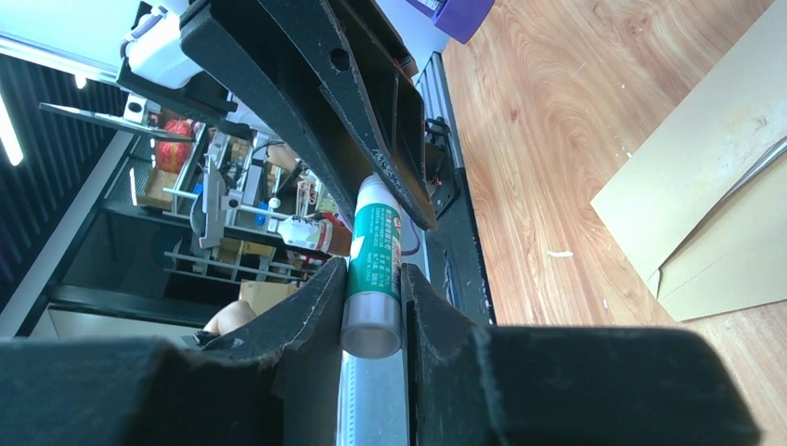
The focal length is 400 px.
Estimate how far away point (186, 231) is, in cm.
447.4
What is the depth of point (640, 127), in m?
0.33
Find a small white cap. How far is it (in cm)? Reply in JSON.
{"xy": [369, 338], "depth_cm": 11.9}
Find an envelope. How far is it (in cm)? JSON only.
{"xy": [703, 242], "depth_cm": 25.9}
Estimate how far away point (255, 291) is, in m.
3.76
